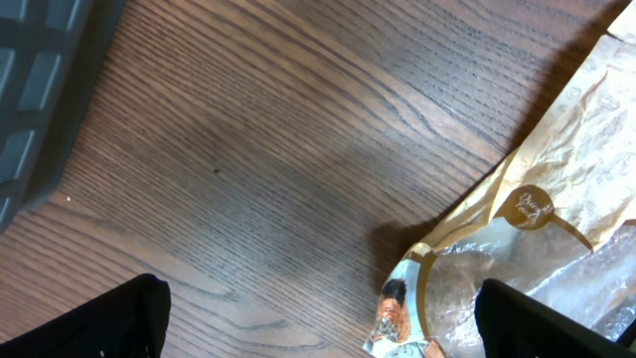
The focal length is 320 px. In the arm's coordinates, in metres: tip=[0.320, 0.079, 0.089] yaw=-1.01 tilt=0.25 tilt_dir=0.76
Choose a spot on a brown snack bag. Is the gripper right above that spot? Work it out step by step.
Brown snack bag: at (535, 234)
Spot straight below the gripper: (326, 201)
Gap right in the image: about 0.106 m
Gap up in the image: about -0.006 m
Image right, in the arm's axes = (cos(yaw), sin(yaw)) = (cos(-1.01), sin(-1.01)) = (0.532, -0.847)
Image up, in the arm's axes = (-sin(yaw), cos(yaw)) = (0.847, 0.532)
Move = gap right * image right + gap up * image up = 0.106 * (0.532, -0.847) + (-0.006) * (0.847, 0.532) = (0.051, -0.093) m
Target = tip + move = (0.320, 0.079) + (0.051, -0.093) = (0.371, -0.014) m
Length of the move = sqrt(0.051^2 + (-0.093)^2) = 0.106 m
Lined up (within 0.02 m)? 0.106 >= 0.02, so no
